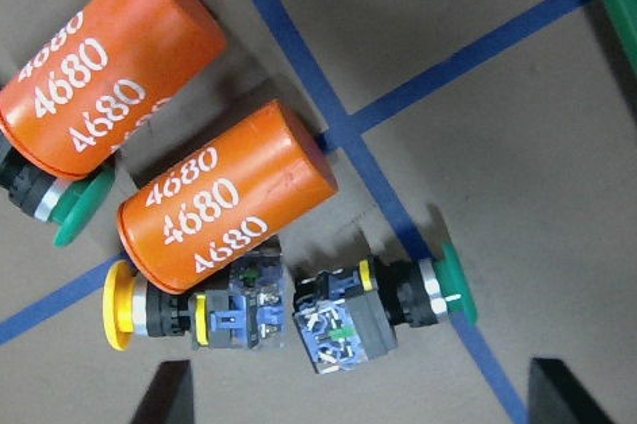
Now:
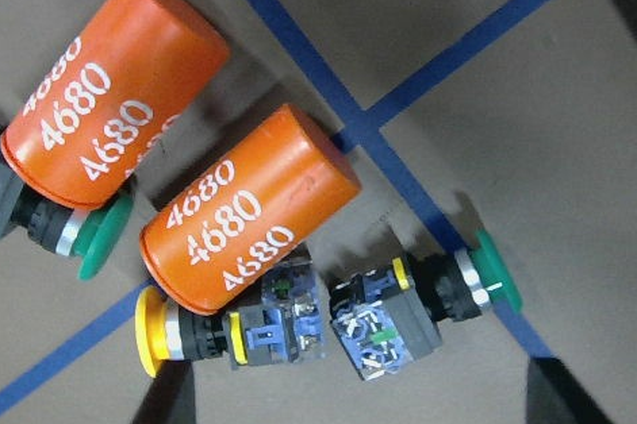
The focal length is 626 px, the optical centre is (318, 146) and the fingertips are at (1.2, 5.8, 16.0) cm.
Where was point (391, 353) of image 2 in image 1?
[347, 350]
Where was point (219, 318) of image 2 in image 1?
[186, 298]
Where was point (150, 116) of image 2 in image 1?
[142, 97]
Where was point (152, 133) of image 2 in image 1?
[141, 112]
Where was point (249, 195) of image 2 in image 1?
[229, 184]
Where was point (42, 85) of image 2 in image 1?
[40, 54]
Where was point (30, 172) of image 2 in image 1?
[19, 136]
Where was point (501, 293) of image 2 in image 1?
[458, 305]
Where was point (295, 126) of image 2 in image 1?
[281, 122]
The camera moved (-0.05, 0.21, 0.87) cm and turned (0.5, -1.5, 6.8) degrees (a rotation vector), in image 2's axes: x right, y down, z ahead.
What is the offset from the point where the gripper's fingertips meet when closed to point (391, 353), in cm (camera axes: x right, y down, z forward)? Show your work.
In image 1: (347, 350)
Lens distortion: small
With the camera's turn undone = (347, 350) rotated by (-0.5, 1.5, -6.8) degrees = (388, 351)
Shift in x = 388 − 391 = -3 px, too small to triangulate
Depth by eye ≈ 26.9 cm
Right of the camera = (x − centre x) × depth / focal length = (391 − 318) × 26.9 / 626 = 3.1 cm
Down from the camera = (y − centre y) × depth / focal length = (353 − 146) × 26.9 / 626 = 8.9 cm
Offset = (right, down, depth) − fingertips = (3.1, 8.9, 26.9) − (1.2, 5.8, 16.0) = (1.9, 3.1, 10.9) cm
Would closing now pinch that exact spot? no
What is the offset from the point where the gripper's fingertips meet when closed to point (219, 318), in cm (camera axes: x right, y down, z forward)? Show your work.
In image 1: (186, 298)
Lens distortion: small
With the camera's turn undone = (186, 298) rotated by (-0.5, 1.5, -6.8) degrees = (222, 317)
Shift in x = 222 − 219 = 3 px, too small to triangulate
Depth by eye ≈ 25.8 cm
Right of the camera = (x − centre x) × depth / focal length = (219 − 318) × 25.8 / 626 = -4.1 cm
Down from the camera = (y − centre y) × depth / focal length = (318 − 146) × 25.8 / 626 = 7.1 cm
Offset = (right, down, depth) − fingertips = (-4.1, 7.1, 25.8) − (1.2, 5.8, 16.0) = (-5.3, 1.3, 9.8) cm
Would closing now pinch that exact spot? no
